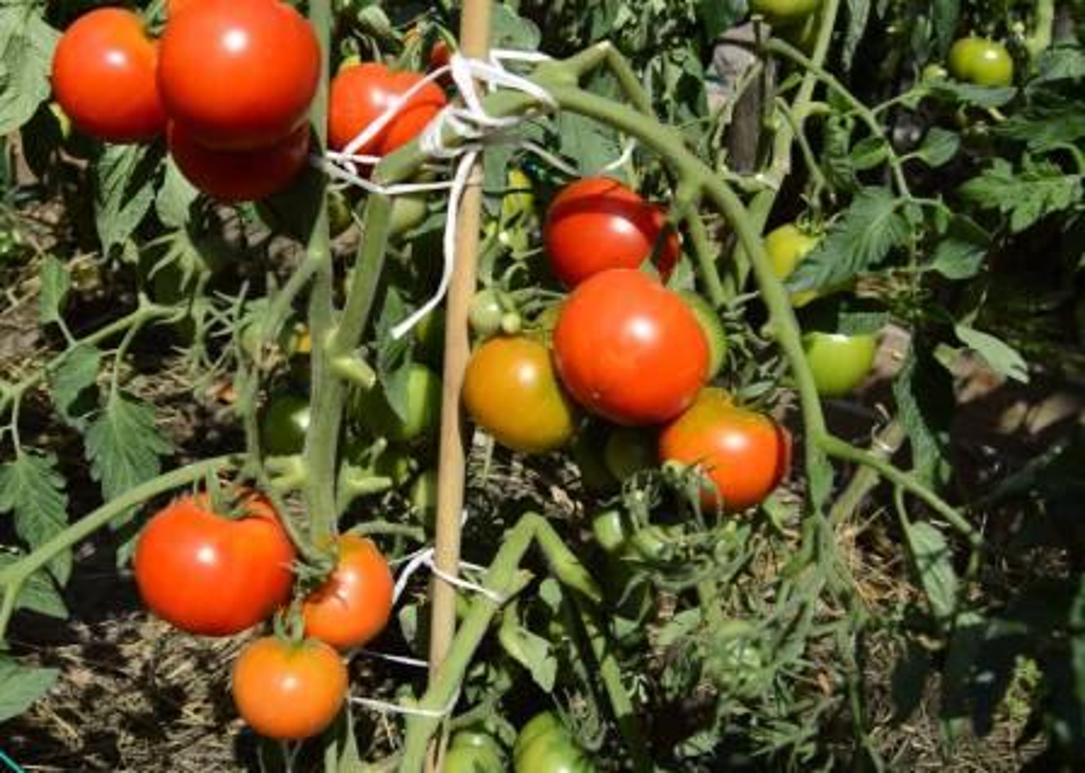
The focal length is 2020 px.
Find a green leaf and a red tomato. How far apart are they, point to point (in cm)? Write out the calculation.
Green leaf: pixel (124, 447), depth: about 98.8 cm
Red tomato: pixel (630, 347), depth: about 79.9 cm
Offset across the image: about 24.4 cm
Depth offset = 98.8 - 79.9 = 18.9 cm
Straight-line distance = sqrt(offset across the image^2 + depth offset^2) = sqrt(24.4^2 + 18.9^2) = 30.9 cm
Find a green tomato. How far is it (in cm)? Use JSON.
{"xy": [415, 408], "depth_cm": 94.6}
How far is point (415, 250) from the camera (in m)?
0.972
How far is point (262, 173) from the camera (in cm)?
80.4
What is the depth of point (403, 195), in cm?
84.3
